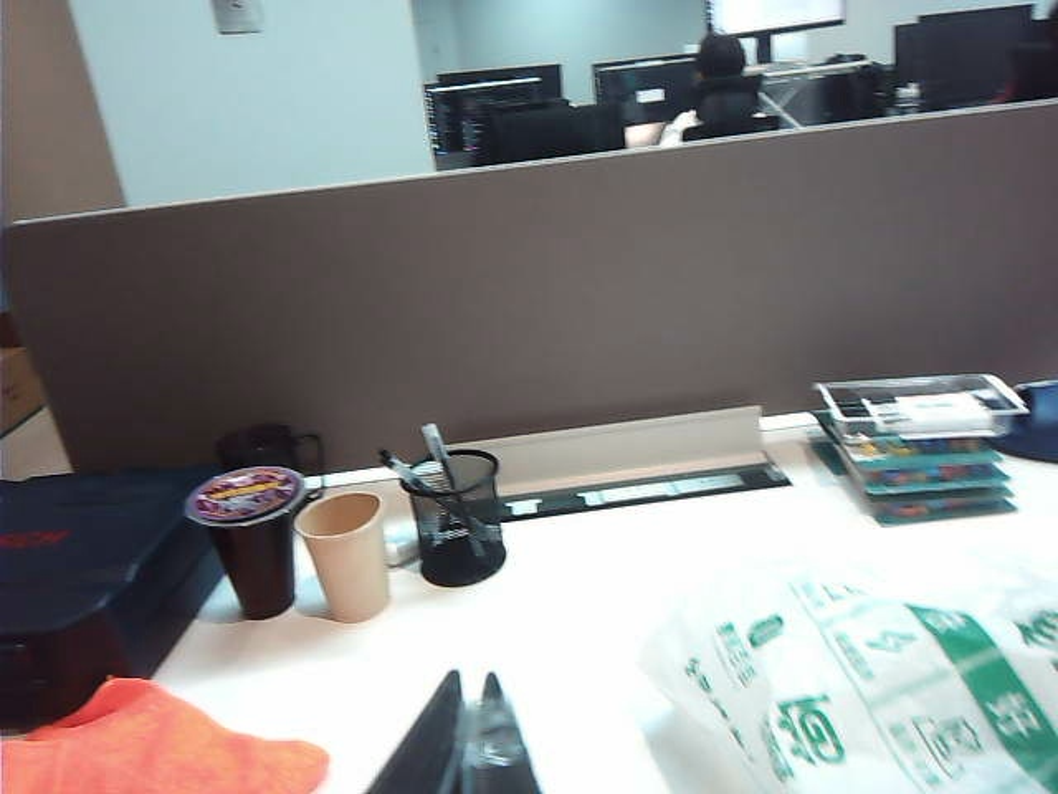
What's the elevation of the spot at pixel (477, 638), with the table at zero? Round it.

0 cm

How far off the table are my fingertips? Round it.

33 cm

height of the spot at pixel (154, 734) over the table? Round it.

2 cm

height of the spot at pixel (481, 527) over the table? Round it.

4 cm

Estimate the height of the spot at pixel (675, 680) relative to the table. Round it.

8 cm

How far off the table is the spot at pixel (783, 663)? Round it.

12 cm

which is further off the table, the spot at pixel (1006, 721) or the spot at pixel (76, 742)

the spot at pixel (1006, 721)

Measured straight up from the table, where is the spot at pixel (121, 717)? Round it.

2 cm

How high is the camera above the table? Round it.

39 cm

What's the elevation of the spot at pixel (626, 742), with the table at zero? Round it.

0 cm

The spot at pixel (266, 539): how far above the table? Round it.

9 cm

